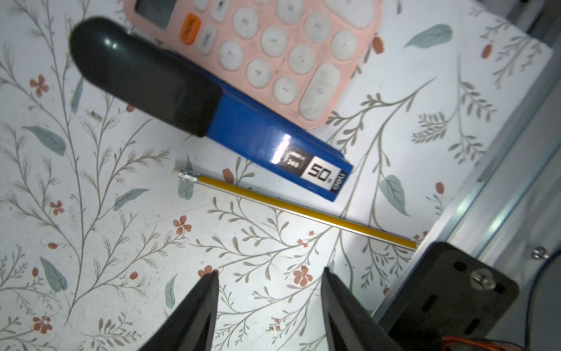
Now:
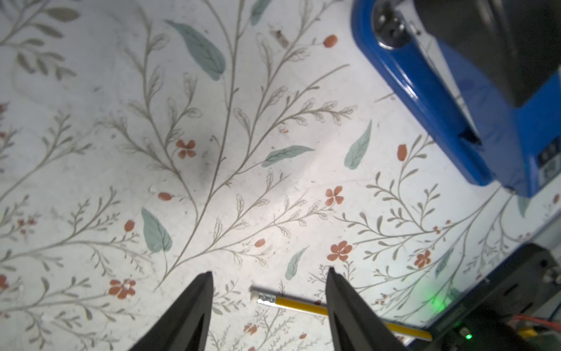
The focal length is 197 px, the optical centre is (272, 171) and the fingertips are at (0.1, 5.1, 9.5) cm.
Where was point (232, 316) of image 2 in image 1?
[133, 346]
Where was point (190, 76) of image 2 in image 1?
[45, 157]
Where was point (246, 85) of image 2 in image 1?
[83, 154]
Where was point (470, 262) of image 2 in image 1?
[365, 274]
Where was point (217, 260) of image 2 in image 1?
[104, 294]
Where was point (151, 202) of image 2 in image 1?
[44, 252]
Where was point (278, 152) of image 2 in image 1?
[122, 197]
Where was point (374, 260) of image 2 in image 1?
[248, 282]
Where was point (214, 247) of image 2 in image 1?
[99, 282]
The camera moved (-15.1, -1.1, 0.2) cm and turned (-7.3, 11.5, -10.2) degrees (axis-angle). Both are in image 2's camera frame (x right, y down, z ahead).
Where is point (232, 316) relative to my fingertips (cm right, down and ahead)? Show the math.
Match in image 1: (133, 346)
Lens distortion: small
Without the rotation = (133, 346) rotated by (7.3, -11.5, 10.2) degrees = (51, 301)
Parallax in x = 51 - 232 = -181 px
Pixels from centre = 51 - 272 = -221 px
Depth = (focal length × move right - pixels from centre × move ahead) / parallax = (197 × (-15.1) - (-221) × 0.2) / (-181) = (-2974.7 - (-44.2)) / (-181) = -2930.5 / (-181) = 16.2 cm
Right of the camera ≈ -3.3 cm
Down from the camera ≈ 11.1 cm
Offset = (right, down, depth) - fingertips = (-3.3, 11.1, 16.2) - (0.1, 5.1, 9.5) = (-3.4, 6.0, 6.7) cm
Between the fingers? no
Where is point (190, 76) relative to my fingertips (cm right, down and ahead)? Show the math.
Match in image 1: (45, 157)
Lens distortion: small
Without the rotation = (45, 157) rotated by (7.3, -11.5, 10.2) degrees = (-78, 62)
Parallax in x = -78 - 190 = -268 px
Pixels from centre = -78 - 272 = -350 px
Depth = (focal length × move right - pixels from centre × move ahead) / parallax = (197 × (-15.1) - (-350) × 0.2) / (-268) = (-2974.7 - (-70)) / (-268) = -2904.7 / (-268) = 10.8 cm
Right of the camera ≈ -4.5 cm
Down from the camera ≈ -4.9 cm
Offset = (right, down, depth) - fingertips = (-4.5, -4.9, 10.8) - (0.1, 5.1, 9.5) = (-4.6, -10.0, 1.3) cm
Between the fingers? no
